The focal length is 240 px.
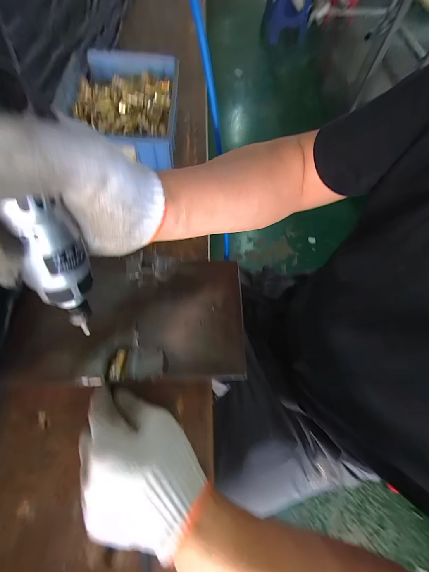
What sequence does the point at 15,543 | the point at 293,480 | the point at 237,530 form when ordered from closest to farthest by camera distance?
the point at 237,530 < the point at 15,543 < the point at 293,480

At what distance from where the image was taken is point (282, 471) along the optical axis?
14.18 inches

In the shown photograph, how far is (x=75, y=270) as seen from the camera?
15.8 cm

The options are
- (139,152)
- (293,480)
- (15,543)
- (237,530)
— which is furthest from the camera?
(139,152)

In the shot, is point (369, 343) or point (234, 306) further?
point (234, 306)

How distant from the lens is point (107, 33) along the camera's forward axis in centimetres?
63.8

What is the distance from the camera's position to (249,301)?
0.516 m

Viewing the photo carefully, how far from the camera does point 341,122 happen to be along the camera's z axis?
0.259m

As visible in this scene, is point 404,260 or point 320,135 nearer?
point 404,260

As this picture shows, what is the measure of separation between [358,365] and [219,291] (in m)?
0.189

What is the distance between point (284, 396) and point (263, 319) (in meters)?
0.148

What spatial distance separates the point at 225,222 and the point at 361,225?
166 mm

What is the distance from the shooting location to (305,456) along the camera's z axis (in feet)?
1.216

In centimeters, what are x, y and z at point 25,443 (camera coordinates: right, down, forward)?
(-21.0, 17.5, 26.3)

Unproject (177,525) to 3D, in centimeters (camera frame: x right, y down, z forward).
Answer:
(-2.9, 18.8, 18.6)

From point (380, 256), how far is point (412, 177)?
73 mm

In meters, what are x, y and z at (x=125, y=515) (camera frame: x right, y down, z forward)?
(-0.074, 0.190, 0.197)

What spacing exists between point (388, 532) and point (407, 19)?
111.52 inches

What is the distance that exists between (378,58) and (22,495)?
2551 mm

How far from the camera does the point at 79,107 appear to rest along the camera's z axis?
1.455 feet

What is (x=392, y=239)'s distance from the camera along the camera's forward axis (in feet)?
0.745

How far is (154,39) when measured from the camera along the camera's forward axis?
0.794 m
